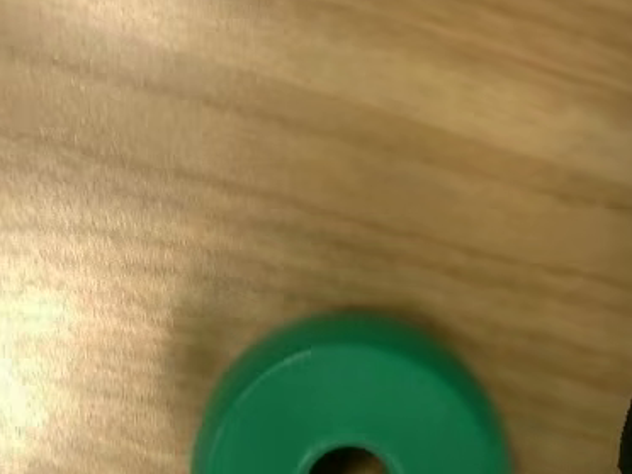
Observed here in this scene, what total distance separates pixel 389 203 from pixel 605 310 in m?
0.048

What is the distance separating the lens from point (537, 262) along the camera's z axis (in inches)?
5.30

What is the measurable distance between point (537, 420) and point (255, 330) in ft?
0.193

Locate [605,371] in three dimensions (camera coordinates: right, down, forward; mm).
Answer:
(58, 27, 134)

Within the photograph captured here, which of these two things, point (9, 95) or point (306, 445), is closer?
point (306, 445)

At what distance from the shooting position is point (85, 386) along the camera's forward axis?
13.7 cm

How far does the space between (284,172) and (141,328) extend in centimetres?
4.4

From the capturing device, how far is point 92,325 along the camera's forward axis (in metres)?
0.137

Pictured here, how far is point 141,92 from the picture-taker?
137 mm

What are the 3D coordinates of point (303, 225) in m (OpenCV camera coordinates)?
(-0.003, -0.003, 0.136)

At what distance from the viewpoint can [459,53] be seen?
13.5 cm

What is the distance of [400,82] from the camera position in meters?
0.135

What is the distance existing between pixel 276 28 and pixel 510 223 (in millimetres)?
63

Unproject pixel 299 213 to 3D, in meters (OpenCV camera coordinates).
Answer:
(-0.003, -0.005, 0.136)

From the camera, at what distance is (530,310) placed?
135mm

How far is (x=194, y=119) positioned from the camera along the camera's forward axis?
0.136 metres

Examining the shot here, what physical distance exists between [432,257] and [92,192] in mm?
72

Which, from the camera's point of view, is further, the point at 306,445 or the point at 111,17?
the point at 111,17

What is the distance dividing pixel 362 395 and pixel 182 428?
0.140 feet

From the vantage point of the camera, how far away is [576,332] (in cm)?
13.5
